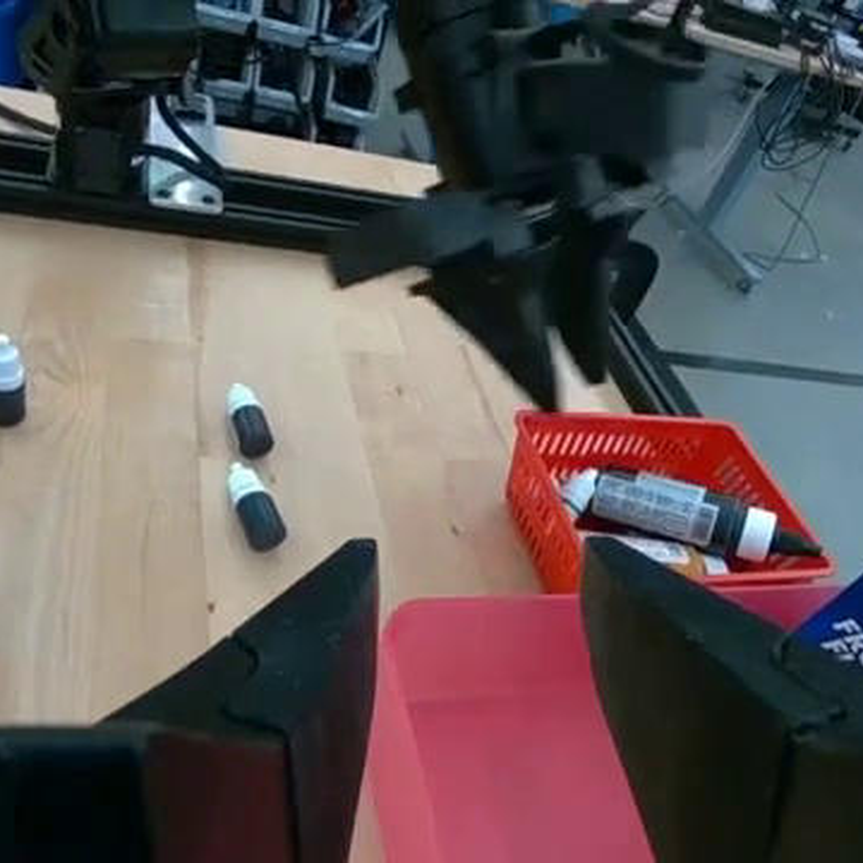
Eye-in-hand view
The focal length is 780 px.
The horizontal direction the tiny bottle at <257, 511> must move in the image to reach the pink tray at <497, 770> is right.
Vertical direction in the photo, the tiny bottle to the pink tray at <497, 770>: down.
